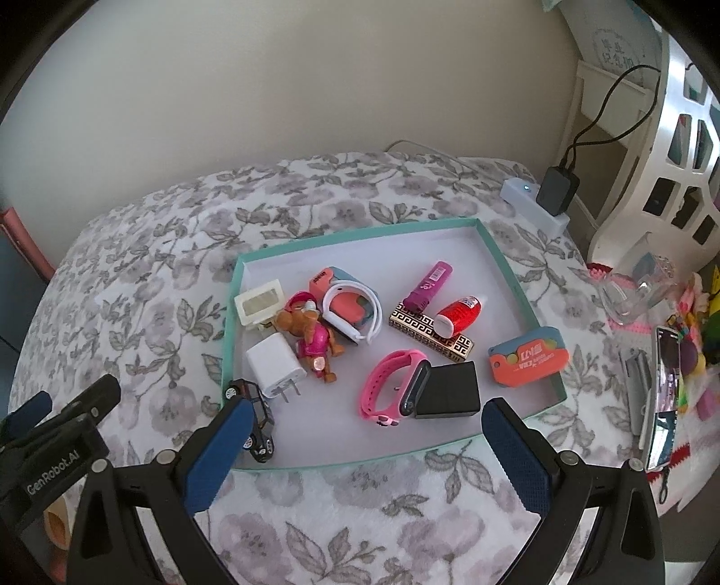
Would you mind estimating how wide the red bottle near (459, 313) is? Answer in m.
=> 0.026 meters
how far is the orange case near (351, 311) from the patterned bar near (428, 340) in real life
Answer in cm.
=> Close to 7.4 centimeters.
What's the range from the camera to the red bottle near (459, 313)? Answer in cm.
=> 22.7 centimeters.
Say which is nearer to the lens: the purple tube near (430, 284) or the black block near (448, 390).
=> The black block is closest.
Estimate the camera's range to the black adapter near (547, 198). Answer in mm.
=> Estimated at 301 millimeters.
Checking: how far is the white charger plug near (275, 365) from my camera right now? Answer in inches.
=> Around 8.7 inches.
